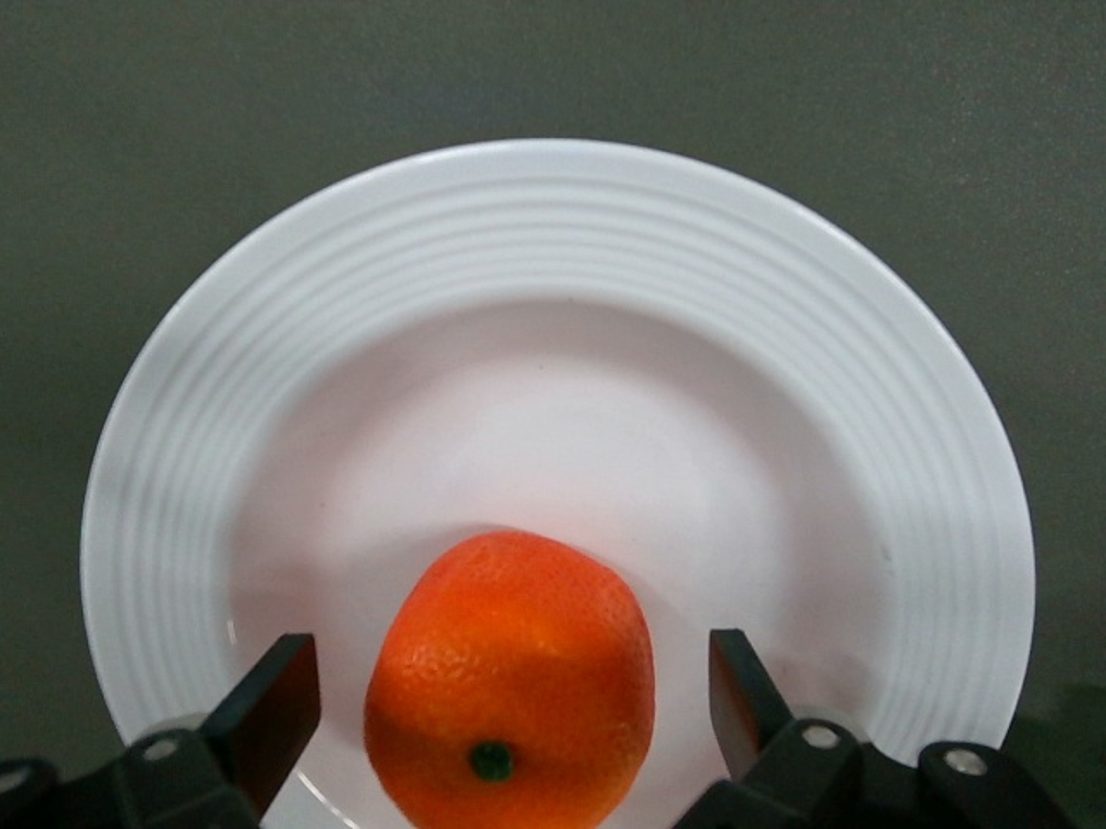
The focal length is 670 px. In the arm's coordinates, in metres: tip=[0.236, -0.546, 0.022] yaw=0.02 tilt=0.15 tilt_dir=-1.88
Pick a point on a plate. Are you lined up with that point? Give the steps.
Plate: at (553, 259)
Spot straight below the gripper: (515, 674)
Gap right in the picture ≈ 0.012 m
Gap up in the picture ≈ 0.099 m
Picture right, in the arm's axes = (cos(yaw), sin(yaw)) = (cos(0.02), sin(0.02)) = (1.000, 0.020)
Picture up, in the arm's axes = (-sin(yaw), cos(yaw)) = (-0.020, 1.000)
Move = gap right * picture right + gap up * picture up = 0.012 * (1.000, 0.020) + 0.099 * (-0.020, 1.000) = (0.010, 0.099) m
Goal = tip + move = (0.236, -0.546) + (0.010, 0.099) = (0.246, -0.447) m
Distance to move = sqrt(0.010^2 + 0.099^2) = 0.100 m
Lined up (within 0.02 m)? 0.100 >= 0.02, so no
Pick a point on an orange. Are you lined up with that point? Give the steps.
Orange: at (510, 676)
Spot straight below the gripper: (515, 674)
Gap right in the picture ≈ 0.003 m
Gap up in the picture ≈ 0.019 m
Picture right, in the arm's axes = (cos(yaw), sin(yaw)) = (cos(0.02), sin(0.02)) = (1.000, 0.020)
Picture up, in the arm's axes = (-sin(yaw), cos(yaw)) = (-0.020, 1.000)
Move = gap right * picture right + gap up * picture up = 0.003 * (1.000, 0.020) + 0.019 * (-0.020, 1.000) = (0.003, 0.019) m
Goal = tip + move = (0.236, -0.546) + (0.003, 0.019) = (0.239, -0.527) m
Distance to move = sqrt(0.003^2 + 0.019^2) = 0.019 m
Lined up (within 0.02 m)? 0.019 < 0.02, so yes
